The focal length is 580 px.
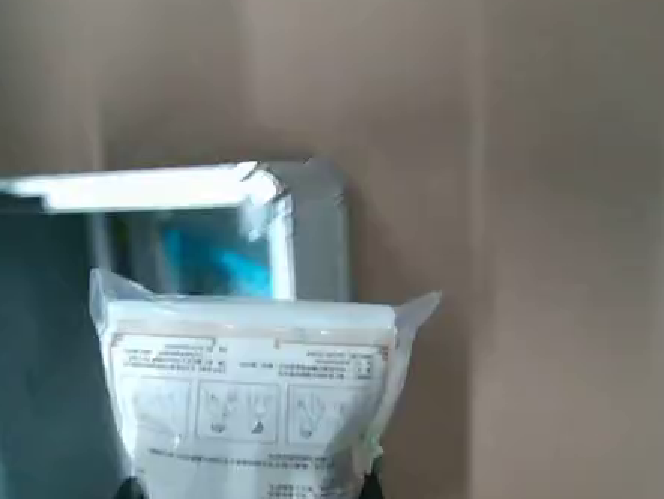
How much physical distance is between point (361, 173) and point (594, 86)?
0.118 metres

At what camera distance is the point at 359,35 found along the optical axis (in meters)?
0.308

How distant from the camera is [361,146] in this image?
1.039 ft

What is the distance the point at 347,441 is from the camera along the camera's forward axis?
0.403ft

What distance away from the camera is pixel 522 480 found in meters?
0.330

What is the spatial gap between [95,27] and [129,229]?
0.384 feet

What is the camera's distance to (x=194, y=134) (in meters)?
0.333

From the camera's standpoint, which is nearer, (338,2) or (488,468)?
(338,2)

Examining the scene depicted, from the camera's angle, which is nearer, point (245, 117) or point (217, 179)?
point (217, 179)

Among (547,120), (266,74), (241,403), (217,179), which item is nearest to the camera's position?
(241,403)

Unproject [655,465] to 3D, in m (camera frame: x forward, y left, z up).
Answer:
(0.314, -0.172, -0.115)

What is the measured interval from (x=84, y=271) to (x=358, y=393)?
26.5cm

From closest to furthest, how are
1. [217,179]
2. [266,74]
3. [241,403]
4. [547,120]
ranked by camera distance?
1. [241,403]
2. [217,179]
3. [547,120]
4. [266,74]

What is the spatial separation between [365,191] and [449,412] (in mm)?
134

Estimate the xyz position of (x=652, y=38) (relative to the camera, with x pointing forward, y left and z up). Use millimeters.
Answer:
(284, -145, 96)

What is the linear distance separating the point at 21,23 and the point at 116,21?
64mm

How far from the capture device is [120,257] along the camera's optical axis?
1.145 feet

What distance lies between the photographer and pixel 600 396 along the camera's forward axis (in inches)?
12.36

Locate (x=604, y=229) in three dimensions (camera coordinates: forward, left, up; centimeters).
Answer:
(30.1, -13.5, 0.9)

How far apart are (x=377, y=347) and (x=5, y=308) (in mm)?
227

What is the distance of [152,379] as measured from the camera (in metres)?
0.123

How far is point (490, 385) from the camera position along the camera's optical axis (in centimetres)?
32.4
